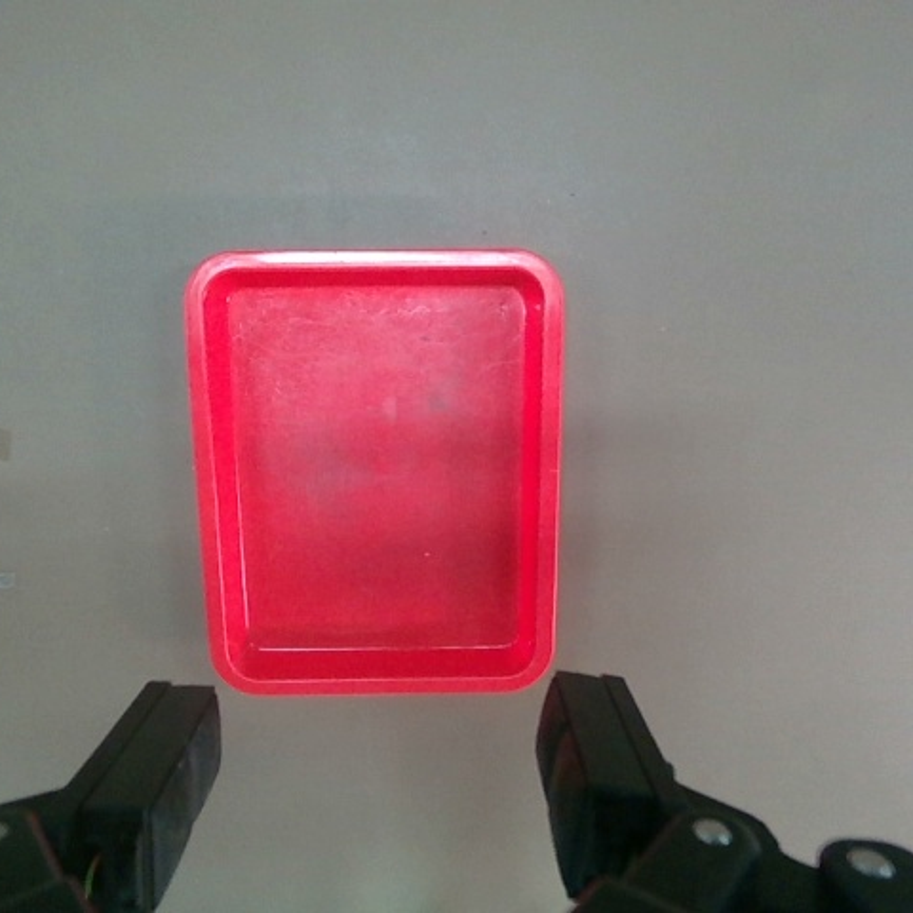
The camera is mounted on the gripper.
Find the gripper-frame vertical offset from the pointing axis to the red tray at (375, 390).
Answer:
2.6 in up.
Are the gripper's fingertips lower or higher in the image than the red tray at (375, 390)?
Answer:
Lower.
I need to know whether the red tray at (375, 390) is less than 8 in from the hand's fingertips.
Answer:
No.
